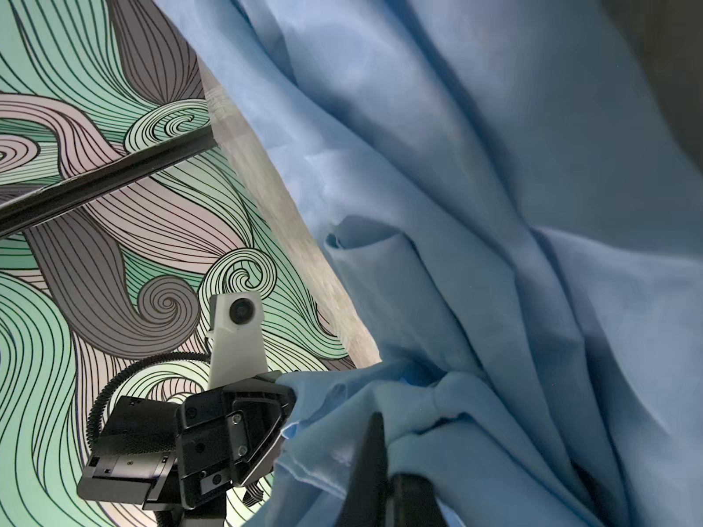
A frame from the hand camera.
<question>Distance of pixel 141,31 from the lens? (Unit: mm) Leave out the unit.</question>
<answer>335</answer>
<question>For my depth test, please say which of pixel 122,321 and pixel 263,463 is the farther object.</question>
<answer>pixel 122,321</answer>
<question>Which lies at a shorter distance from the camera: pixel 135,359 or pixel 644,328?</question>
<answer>pixel 644,328</answer>
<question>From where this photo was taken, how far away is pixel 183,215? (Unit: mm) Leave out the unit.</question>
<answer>631</answer>
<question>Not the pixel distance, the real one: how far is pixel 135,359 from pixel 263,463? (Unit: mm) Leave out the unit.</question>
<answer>519</answer>
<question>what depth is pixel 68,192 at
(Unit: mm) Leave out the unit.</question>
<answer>558</answer>
